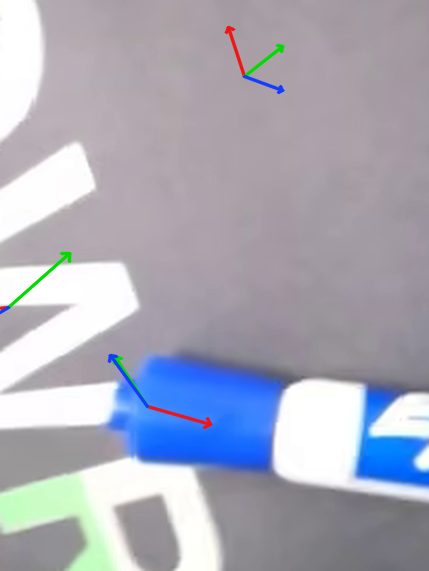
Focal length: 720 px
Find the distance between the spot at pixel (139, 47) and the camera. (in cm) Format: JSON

{"value_cm": 12.5}

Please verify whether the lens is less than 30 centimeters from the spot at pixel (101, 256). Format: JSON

{"value": true}

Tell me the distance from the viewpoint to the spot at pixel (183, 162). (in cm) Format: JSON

{"value_cm": 12.5}

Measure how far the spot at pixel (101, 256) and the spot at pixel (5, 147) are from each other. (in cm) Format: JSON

{"value_cm": 2.4}

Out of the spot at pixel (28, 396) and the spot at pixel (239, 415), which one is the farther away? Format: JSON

{"value": "spot at pixel (28, 396)"}

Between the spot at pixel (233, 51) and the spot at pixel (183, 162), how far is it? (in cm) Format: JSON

{"value_cm": 1.9}

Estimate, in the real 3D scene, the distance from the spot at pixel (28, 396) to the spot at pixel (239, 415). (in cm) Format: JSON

{"value_cm": 4.4}

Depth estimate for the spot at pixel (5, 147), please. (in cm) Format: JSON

{"value_cm": 13.1}

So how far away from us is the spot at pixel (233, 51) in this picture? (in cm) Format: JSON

{"value_cm": 12.2}

